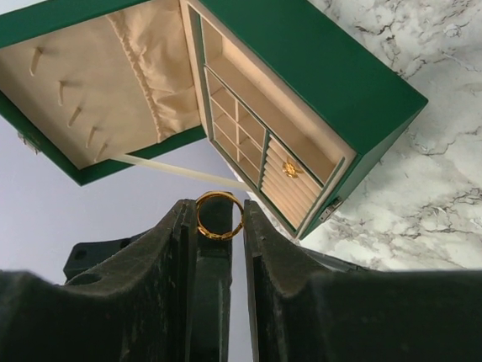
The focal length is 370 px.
Q1. Would the tool's pointing direction hit within 0.05 m of the box at pixel column 143, row 65? Yes or no?
A1. no

Q2. How far is the lid at pixel column 74, row 62 from me, looking through this camera?
A2. approx. 0.302 m

Q3. What side-to-side motion aligns the claw with the lid at pixel column 74, row 62?
A3. left: 0.127 m

Q4. In the direction the gripper is pointing, how far off is the box at pixel column 143, row 65?
A4. approx. 0.198 m

